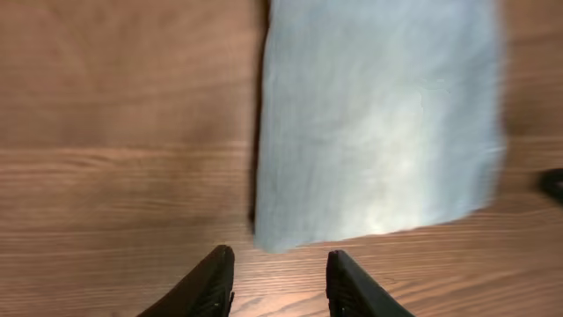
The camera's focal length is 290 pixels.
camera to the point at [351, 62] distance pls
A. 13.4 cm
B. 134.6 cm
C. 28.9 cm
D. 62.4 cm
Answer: C. 28.9 cm
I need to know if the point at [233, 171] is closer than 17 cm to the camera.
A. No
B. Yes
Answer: A. No
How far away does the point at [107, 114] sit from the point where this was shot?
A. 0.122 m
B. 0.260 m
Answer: B. 0.260 m
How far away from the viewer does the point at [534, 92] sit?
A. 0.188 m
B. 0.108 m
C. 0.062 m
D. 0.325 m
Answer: D. 0.325 m
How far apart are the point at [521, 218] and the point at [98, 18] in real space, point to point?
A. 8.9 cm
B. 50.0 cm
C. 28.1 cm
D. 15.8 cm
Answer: B. 50.0 cm
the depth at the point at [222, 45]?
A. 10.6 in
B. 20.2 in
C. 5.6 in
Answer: A. 10.6 in
